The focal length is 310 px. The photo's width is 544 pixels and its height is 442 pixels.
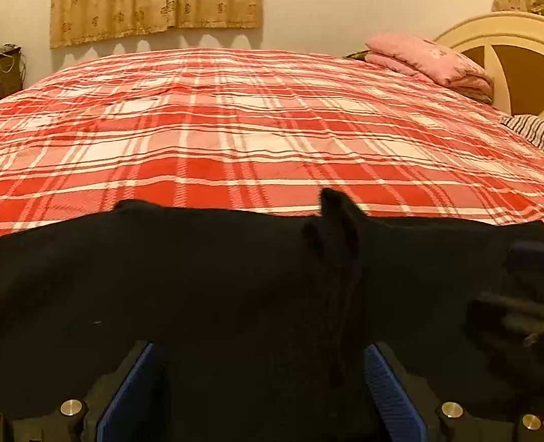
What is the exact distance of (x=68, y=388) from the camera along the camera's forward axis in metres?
0.090

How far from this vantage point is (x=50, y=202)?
0.196 metres

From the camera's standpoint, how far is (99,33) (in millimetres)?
1680

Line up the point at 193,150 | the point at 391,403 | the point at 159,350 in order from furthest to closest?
the point at 193,150 → the point at 159,350 → the point at 391,403

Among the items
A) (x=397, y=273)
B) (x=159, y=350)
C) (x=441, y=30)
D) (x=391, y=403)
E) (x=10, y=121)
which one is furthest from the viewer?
(x=441, y=30)

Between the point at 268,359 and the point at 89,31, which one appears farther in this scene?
the point at 89,31

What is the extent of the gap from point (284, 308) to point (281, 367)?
0.089ft

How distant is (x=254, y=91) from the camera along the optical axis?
500 millimetres

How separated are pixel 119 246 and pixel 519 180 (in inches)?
19.31

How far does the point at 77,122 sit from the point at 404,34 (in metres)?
1.546

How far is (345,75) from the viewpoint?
2.677 feet

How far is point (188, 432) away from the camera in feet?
0.291

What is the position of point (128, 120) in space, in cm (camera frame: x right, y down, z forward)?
(-17.3, -12.8, 34.1)

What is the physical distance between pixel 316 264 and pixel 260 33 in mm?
2339

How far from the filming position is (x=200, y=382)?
4.08 inches

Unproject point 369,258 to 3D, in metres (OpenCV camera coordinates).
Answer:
(0.051, 0.019, 0.155)

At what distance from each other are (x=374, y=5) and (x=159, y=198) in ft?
8.358

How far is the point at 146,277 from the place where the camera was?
13.3 centimetres

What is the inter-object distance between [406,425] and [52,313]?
149 mm

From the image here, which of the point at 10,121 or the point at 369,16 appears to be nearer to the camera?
the point at 10,121

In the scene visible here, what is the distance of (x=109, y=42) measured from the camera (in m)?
1.798

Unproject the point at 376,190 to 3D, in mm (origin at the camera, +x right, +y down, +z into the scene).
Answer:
(87, -27, 247)

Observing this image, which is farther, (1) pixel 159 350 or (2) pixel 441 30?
(2) pixel 441 30
